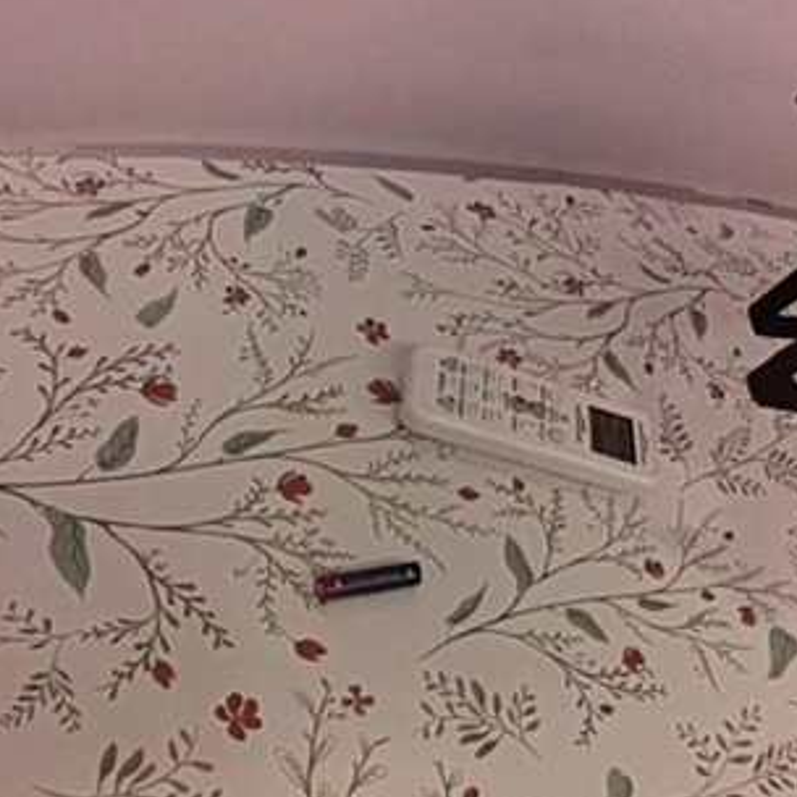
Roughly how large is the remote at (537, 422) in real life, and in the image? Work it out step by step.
Physical span: about 13.0 cm
Edge pixels: (402, 382), (656, 458)
Apparent span = sqrt((656 - 402)^2 + (458 - 382)^2) = 265 px
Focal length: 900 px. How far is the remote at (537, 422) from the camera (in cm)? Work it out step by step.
Distance = focal length * physical span / apparent span = 900 * 13.0 / 265 = 44.2 cm
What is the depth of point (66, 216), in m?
0.423
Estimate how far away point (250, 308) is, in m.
0.428
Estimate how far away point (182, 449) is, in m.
0.367
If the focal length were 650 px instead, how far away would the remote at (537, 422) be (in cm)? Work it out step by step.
Distance = focal length * physical span / apparent span = 650 * 13.0 / 265 = 31.9 cm
